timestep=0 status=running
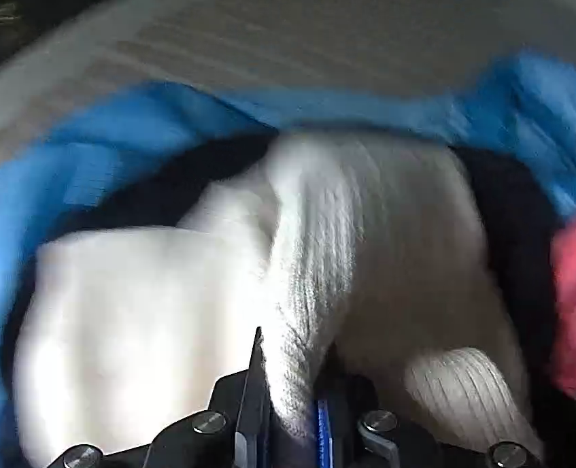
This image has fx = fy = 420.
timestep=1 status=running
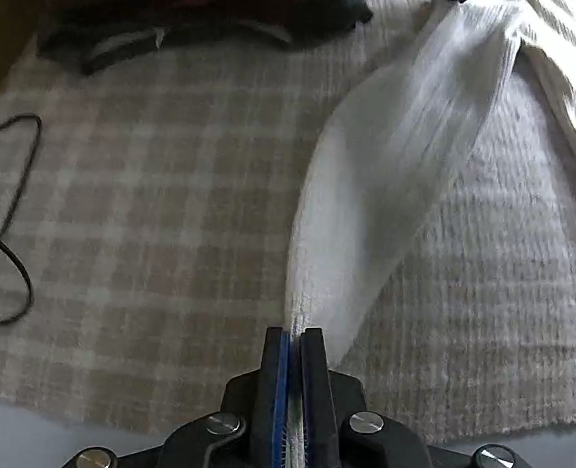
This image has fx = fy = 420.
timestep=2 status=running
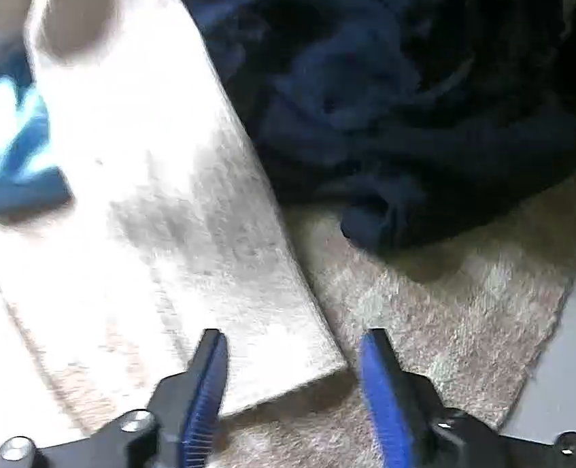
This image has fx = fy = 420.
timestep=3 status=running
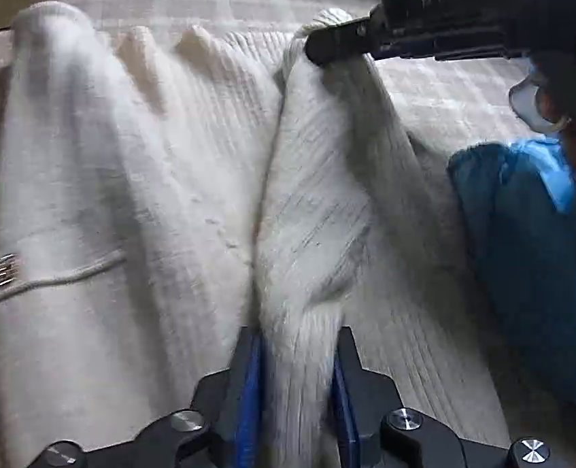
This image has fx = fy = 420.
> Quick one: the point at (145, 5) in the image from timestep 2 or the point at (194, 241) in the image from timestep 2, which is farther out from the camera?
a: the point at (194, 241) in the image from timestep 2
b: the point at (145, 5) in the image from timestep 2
b
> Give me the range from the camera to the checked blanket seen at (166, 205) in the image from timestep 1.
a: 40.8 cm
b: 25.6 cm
b
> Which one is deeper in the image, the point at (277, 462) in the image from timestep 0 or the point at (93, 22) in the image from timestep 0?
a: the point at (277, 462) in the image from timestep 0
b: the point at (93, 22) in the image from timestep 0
b
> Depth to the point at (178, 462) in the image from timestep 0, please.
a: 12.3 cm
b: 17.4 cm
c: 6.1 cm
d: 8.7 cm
c
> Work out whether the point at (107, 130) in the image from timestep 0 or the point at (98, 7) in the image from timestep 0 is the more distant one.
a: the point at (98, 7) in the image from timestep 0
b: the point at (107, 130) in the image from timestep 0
a
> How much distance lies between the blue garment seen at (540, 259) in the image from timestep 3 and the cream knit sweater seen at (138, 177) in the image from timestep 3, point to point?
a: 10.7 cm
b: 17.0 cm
b
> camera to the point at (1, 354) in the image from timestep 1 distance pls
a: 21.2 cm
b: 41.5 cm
a
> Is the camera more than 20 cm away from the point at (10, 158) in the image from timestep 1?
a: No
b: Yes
b
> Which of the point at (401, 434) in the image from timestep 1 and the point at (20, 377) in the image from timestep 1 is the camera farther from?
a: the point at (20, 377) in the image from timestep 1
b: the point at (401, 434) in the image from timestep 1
a
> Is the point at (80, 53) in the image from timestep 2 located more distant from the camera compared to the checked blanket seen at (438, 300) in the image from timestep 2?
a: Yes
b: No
a
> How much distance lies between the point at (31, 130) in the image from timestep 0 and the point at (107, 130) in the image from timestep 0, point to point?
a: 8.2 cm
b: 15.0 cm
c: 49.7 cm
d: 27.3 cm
b
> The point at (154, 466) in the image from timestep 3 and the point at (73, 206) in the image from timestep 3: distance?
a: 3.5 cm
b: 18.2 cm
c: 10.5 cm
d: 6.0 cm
c
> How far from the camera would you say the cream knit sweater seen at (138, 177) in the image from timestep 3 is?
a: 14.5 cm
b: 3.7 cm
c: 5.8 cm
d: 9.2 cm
a
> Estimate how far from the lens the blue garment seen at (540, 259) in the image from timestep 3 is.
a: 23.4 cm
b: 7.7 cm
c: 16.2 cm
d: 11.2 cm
c
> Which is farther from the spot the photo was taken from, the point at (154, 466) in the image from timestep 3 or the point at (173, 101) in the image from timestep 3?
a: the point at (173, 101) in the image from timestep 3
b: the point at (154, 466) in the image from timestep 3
a
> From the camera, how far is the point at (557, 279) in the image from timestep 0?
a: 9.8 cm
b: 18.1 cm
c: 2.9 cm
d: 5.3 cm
b
